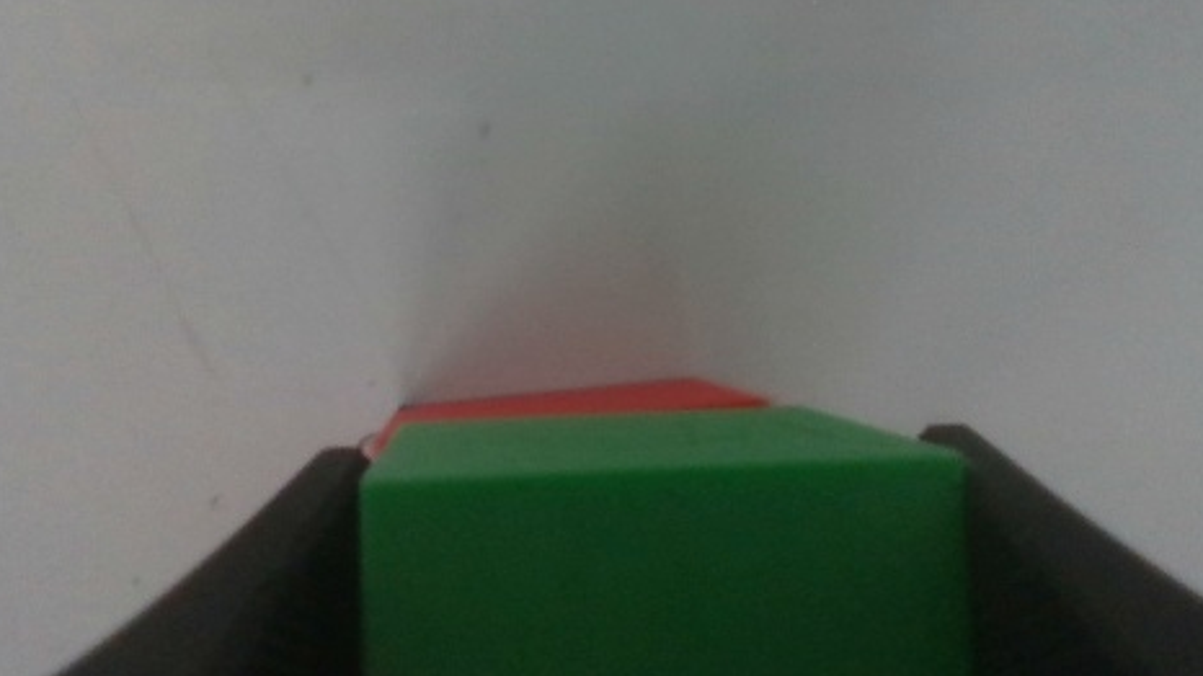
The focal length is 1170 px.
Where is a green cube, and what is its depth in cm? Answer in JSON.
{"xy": [672, 553], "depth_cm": 9.9}
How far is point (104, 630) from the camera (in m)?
0.18
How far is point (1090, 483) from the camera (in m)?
0.20
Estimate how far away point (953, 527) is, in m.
0.10
